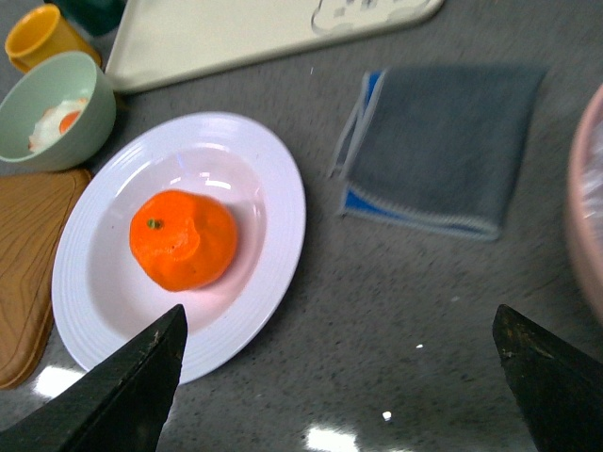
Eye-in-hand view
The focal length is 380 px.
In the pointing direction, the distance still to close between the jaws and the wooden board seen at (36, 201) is 10.7 inches.
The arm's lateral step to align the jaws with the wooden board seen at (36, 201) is 11.2 inches to the left.
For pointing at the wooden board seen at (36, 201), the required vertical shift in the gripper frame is down.
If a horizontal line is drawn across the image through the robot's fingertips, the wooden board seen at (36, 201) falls above it.
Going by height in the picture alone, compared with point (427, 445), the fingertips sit higher.
